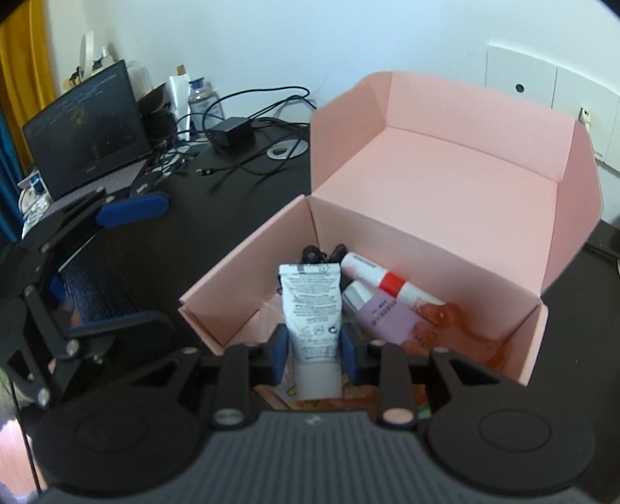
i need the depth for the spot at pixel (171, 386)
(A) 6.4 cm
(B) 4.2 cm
A
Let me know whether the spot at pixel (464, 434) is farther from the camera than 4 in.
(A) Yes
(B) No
B
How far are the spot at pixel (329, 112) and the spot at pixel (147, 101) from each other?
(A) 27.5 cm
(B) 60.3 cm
B
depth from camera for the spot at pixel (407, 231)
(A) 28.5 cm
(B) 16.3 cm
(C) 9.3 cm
B
